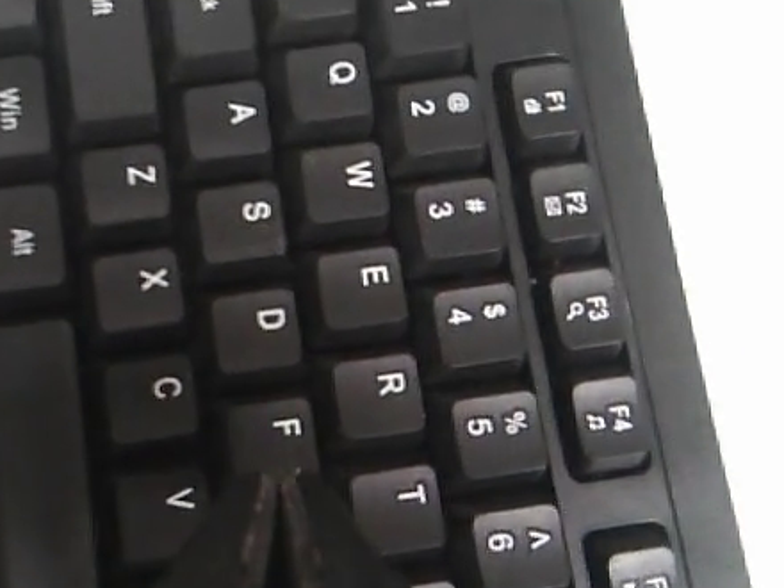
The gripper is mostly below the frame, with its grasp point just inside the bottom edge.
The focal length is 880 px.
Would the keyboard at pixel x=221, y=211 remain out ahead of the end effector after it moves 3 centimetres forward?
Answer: yes
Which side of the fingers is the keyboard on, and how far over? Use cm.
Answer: 0.9 centimetres to the left or so.
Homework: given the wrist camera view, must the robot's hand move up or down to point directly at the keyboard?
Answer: It's up.
